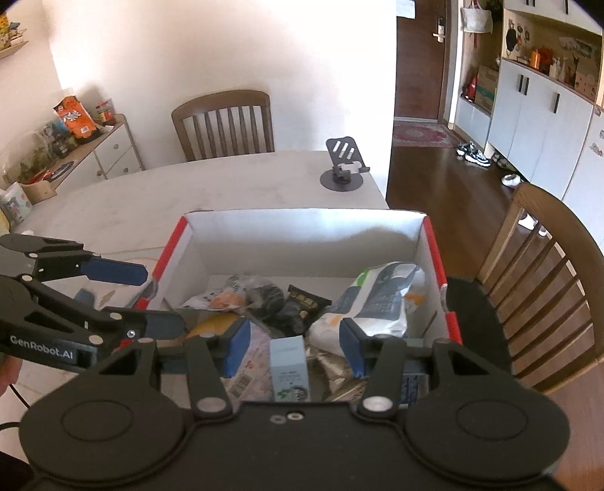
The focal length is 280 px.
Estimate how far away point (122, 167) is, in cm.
110.7
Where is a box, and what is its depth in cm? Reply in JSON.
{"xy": [434, 264], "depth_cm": 23.9}
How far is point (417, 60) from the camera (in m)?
2.071
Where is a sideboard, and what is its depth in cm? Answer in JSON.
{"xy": [98, 159], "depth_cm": 92.8}
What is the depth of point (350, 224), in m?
0.301
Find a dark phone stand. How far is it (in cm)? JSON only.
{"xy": [345, 166], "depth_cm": 46.6}
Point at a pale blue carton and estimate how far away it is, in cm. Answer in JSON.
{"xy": [289, 363], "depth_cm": 21.9}
